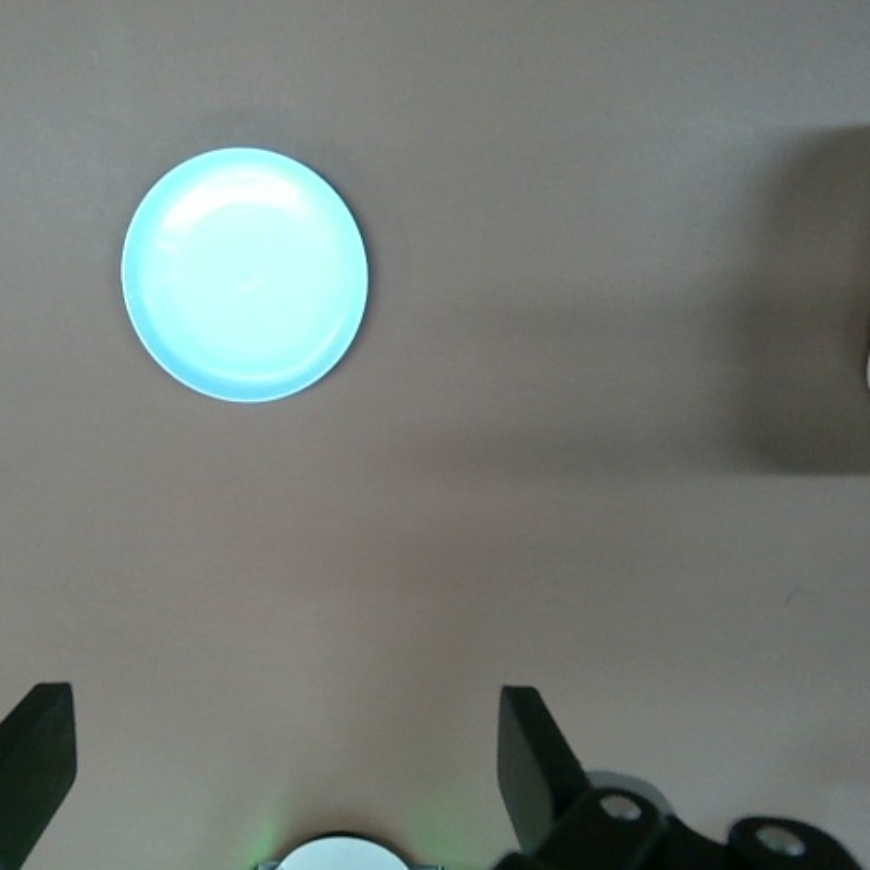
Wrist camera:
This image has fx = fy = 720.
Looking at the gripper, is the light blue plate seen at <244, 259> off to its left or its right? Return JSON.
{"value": "left"}
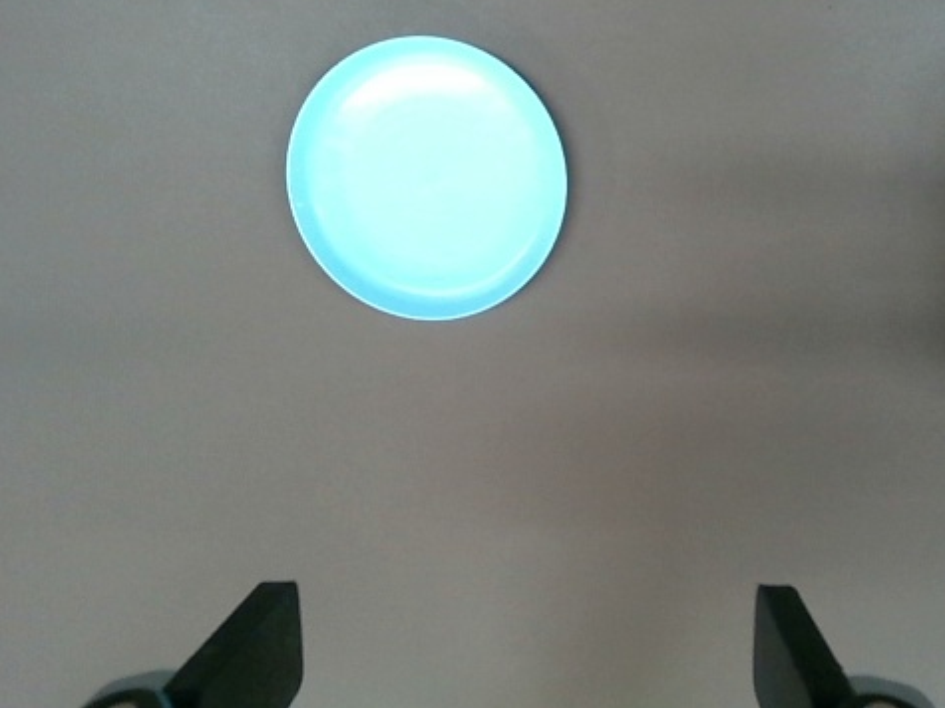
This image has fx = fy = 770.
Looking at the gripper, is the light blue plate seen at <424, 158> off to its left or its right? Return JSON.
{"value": "left"}
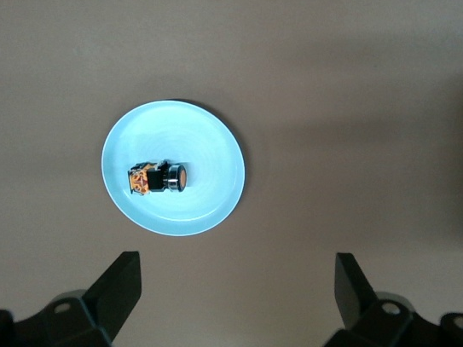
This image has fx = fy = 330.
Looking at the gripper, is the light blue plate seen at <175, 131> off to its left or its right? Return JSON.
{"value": "left"}
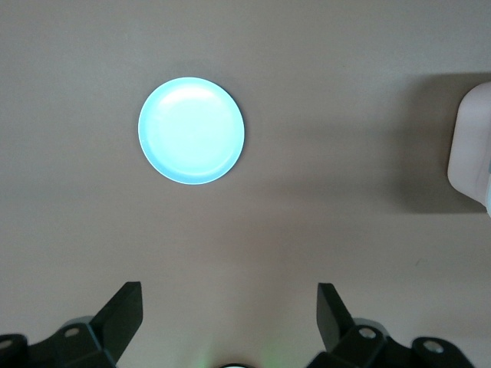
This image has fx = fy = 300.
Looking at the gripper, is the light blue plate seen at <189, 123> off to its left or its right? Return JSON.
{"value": "left"}
